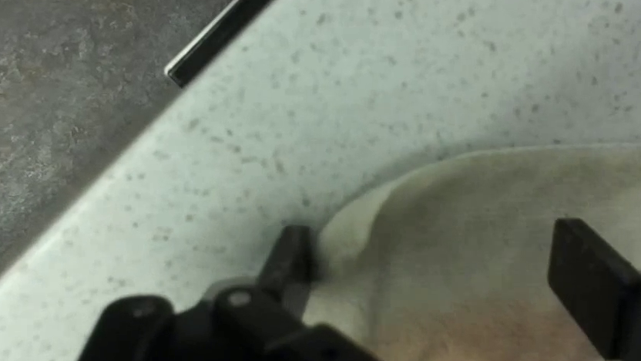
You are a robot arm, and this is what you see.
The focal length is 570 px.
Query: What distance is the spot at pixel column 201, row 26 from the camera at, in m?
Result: 0.978 meters
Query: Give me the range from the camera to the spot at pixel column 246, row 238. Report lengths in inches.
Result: 6.2 inches
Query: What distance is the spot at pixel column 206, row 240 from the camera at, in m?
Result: 0.154 meters
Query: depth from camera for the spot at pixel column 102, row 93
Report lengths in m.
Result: 0.977 meters
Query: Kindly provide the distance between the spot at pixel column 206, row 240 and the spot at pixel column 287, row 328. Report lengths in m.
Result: 0.056 meters
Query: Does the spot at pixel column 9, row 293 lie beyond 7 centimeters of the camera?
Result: yes
